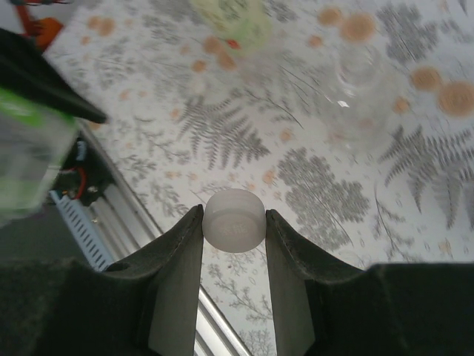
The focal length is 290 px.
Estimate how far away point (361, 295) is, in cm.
4.1
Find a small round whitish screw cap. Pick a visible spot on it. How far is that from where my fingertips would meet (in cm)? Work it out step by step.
Where the fingertips would meet: pixel (235, 214), depth ≈ 14.9 cm
Small round whitish screw cap: pixel (234, 222), depth ≈ 13.5 cm
Forward = object depth - fingertip depth = 13.5 - 14.9 = -1.4 cm
Right of the fingertips ≈ 0.0 cm
Down from the fingertips ≈ 0.2 cm
Total distance = sqrt(forward^2 + right^2 + down^2) = sqrt((-1.4)^2 + 0.0^2 + 0.2^2) = 1.4 cm
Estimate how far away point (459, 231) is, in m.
0.295
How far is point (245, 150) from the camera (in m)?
0.397
